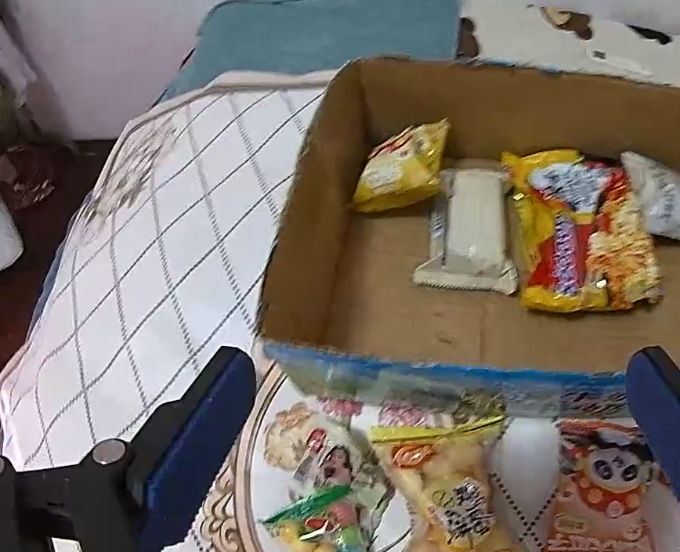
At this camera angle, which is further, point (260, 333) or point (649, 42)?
point (649, 42)

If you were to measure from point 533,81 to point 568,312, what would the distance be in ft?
0.606

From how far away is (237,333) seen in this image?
0.383 metres

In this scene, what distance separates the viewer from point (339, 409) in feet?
1.123

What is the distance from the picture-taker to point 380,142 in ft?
1.427

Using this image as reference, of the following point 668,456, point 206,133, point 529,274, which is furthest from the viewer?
point 206,133

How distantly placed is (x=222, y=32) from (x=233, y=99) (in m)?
0.804

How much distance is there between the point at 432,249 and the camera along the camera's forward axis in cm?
37.2

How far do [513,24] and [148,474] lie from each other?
46.03 inches

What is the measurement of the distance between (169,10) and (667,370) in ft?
5.127

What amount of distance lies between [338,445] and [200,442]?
0.250 m

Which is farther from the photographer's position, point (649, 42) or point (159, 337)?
point (649, 42)

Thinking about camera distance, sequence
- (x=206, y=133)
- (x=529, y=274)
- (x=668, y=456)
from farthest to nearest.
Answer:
(x=206, y=133) → (x=529, y=274) → (x=668, y=456)

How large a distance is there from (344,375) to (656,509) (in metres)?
0.242

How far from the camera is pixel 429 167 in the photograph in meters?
0.385

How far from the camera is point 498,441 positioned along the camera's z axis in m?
0.311

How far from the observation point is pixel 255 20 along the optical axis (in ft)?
3.737

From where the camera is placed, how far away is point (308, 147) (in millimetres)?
319

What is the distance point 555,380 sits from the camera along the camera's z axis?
0.220m

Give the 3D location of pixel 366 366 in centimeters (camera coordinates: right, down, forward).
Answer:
(1.2, 4.6, 24.1)

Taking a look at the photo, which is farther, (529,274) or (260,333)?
(529,274)

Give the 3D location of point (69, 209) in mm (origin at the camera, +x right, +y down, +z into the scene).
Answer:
(-1091, -220, 1696)

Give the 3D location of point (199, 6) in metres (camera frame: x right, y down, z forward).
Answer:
(-0.454, -0.770, 1.234)
